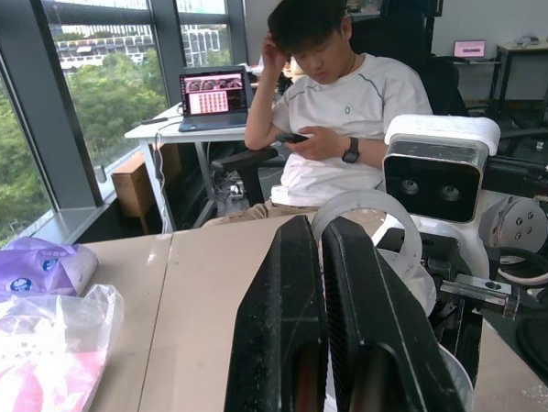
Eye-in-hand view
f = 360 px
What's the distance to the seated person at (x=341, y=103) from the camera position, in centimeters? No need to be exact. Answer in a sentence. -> The depth of the seated person at (x=341, y=103) is 102 centimeters.
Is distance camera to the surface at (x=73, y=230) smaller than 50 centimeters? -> no
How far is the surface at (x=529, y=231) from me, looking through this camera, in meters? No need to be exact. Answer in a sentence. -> Measured from the camera, the surface at (x=529, y=231) is 0.25 meters away.
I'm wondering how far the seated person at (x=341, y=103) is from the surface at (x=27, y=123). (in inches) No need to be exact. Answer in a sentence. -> The Euclidean distance from the surface at (x=27, y=123) to the seated person at (x=341, y=103) measures 42 inches.
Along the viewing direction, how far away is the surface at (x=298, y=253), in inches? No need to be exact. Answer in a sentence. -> From the viewpoint of this photo, the surface at (x=298, y=253) is 3 inches away.
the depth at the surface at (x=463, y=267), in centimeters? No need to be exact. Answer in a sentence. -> The camera sees the surface at (x=463, y=267) at a depth of 17 centimeters.
